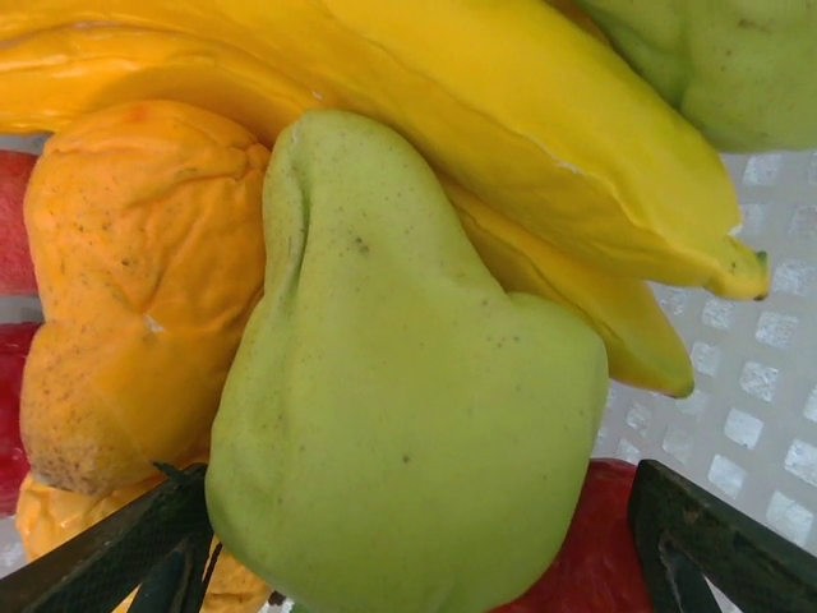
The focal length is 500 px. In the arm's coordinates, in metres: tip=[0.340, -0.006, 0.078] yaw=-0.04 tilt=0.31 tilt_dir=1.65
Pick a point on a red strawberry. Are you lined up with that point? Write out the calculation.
Red strawberry: at (15, 335)
Where the gripper would land: (424, 489)
Offset right in the image ~ -0.112 m
Offset up in the image ~ 0.022 m
Image right, in the arm's axes = (cos(yaw), sin(yaw)) = (cos(-0.04), sin(-0.04)) = (0.999, -0.040)
Image up, in the arm's axes = (-sin(yaw), cos(yaw)) = (0.040, 0.999)
Move = offset right * image right + offset up * image up = -0.112 * (0.999, -0.040) + 0.022 * (0.040, 0.999) = (-0.111, 0.026) m
Target = tip + move = (0.340, -0.006) + (-0.111, 0.026) = (0.229, 0.020) m
Length of the move = sqrt((-0.111)**2 + 0.026**2) = 0.114 m
Lined up (within 0.02 m)? 0.114 >= 0.02, so no
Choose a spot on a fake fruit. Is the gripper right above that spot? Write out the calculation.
Fake fruit: at (143, 198)
Where the gripper would land: (424, 489)
Offset right in the image ~ -0.052 m
Offset up in the image ~ 0.055 m
Image right, in the arm's axes = (cos(yaw), sin(yaw)) = (cos(-0.04), sin(-0.04)) = (0.999, -0.040)
Image up, in the arm's axes = (-sin(yaw), cos(yaw)) = (0.040, 0.999)
Move = offset right * image right + offset up * image up = -0.052 * (0.999, -0.040) + 0.055 * (0.040, 0.999) = (-0.050, 0.057) m
Target = tip + move = (0.340, -0.006) + (-0.050, 0.057) = (0.290, 0.051) m
Length of the move = sqrt((-0.050)**2 + 0.057**2) = 0.076 m
Lined up (within 0.02 m)? 0.076 >= 0.02, so no
